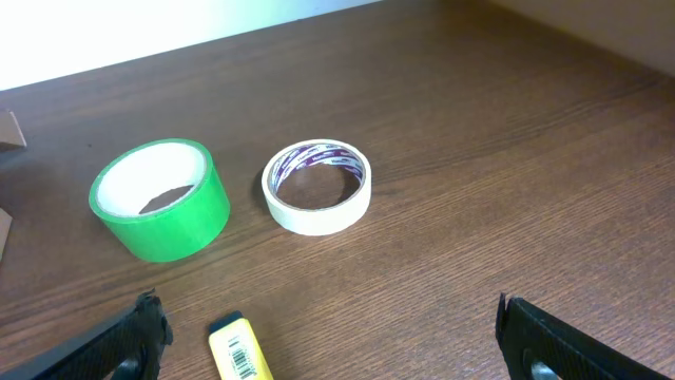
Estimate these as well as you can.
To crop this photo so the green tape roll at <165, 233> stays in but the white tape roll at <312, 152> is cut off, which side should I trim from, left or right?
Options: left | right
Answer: right
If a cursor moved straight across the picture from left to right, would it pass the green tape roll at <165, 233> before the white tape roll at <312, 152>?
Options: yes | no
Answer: yes
